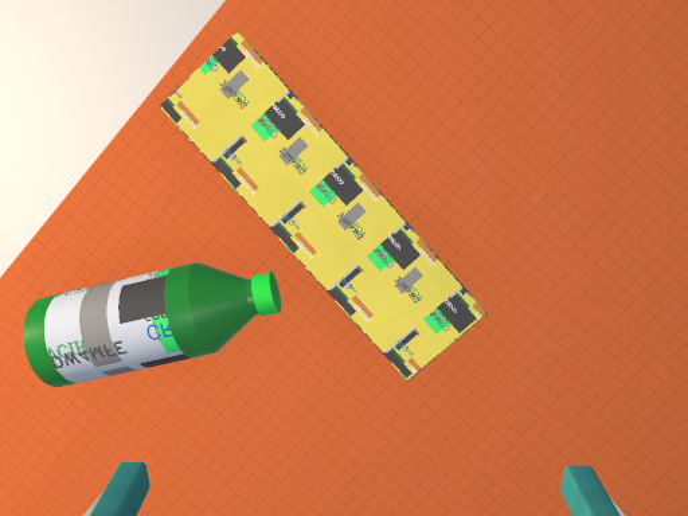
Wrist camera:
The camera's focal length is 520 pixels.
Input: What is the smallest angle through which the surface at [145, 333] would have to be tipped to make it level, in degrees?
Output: 8
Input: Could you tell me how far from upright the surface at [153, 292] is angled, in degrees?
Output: 50
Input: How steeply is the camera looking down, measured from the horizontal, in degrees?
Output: 84
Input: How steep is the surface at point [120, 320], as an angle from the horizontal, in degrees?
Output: 14
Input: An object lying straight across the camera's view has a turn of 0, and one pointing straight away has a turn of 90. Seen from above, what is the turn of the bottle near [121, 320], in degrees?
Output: 13
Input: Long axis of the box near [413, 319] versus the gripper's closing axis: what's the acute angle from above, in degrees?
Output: 48
